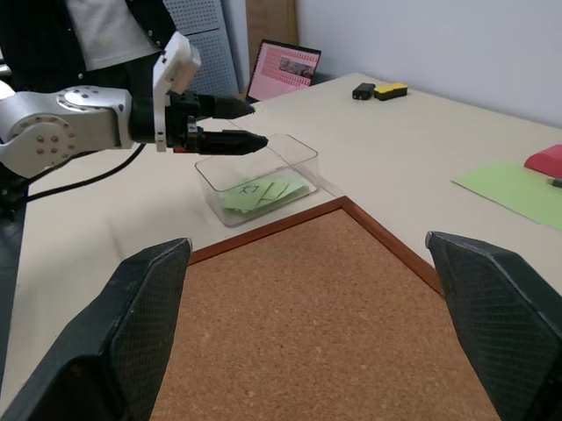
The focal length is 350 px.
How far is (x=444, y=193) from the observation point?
1.446 feet

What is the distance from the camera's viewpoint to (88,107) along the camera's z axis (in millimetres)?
333

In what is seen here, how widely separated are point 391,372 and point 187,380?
0.156m

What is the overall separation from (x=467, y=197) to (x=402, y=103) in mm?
359

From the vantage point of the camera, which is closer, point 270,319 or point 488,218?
point 270,319

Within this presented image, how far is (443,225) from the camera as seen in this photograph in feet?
1.277

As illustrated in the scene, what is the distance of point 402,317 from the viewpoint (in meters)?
0.291

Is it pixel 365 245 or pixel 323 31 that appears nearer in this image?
pixel 365 245

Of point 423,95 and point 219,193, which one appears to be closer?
point 219,193

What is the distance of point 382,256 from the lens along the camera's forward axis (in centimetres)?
35.3

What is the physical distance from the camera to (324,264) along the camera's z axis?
353mm

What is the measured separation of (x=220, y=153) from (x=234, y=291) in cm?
16.0

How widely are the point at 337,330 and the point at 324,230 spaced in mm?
134

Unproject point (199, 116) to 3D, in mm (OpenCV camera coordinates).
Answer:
(-81, -105, 381)

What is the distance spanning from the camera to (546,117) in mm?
564

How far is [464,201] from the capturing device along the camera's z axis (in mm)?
423

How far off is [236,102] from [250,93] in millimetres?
862

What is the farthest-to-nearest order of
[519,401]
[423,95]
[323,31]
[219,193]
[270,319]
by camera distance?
1. [323,31]
2. [423,95]
3. [219,193]
4. [270,319]
5. [519,401]

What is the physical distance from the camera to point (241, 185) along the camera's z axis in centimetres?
49.4

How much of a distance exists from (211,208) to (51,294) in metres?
0.210

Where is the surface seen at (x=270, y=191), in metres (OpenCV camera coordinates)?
(-0.003, -0.026, 0.477)

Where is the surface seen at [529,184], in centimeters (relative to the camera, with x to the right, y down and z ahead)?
(33.3, -3.4, 43.9)

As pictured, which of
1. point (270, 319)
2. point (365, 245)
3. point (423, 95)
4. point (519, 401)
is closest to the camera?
point (519, 401)
